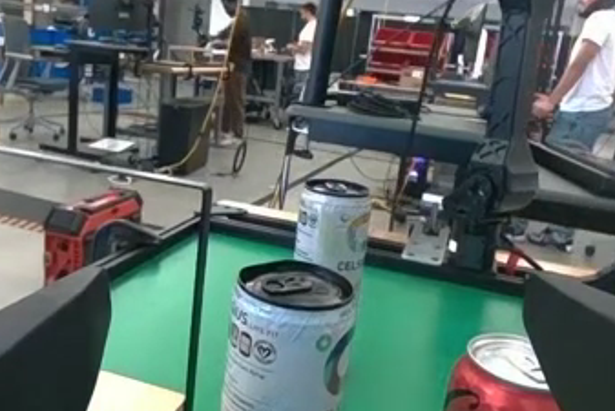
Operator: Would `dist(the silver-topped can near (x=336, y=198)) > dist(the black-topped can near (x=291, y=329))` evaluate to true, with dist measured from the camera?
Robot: yes
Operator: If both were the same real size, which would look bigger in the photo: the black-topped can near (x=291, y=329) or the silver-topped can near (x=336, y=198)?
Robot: the black-topped can
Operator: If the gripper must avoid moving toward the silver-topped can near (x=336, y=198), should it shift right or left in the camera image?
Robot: left
